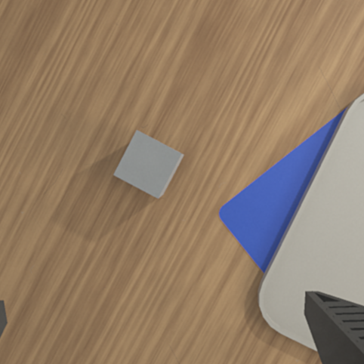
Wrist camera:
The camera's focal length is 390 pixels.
A string stretched from the cube at column 148, row 164 to the spot at column 176, row 300 would measure 15.0 cm.
The cube at column 148, row 164 is at a depth of 35.7 cm.
From where the picture was taken, the spot at column 7, row 33 is about 40.5 cm away.
The spot at column 288, row 253 sits 39.7 cm from the camera.
The camera's distance to the spot at column 314, row 175 comes out to 39.1 cm.
